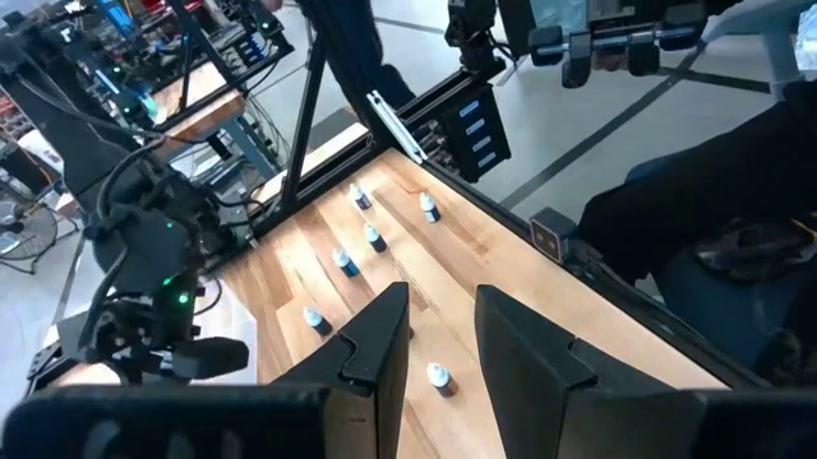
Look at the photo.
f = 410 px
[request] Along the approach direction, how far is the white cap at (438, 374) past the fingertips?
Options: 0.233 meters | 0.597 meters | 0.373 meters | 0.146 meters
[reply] 0.233 meters
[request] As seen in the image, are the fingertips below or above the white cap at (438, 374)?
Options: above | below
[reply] above
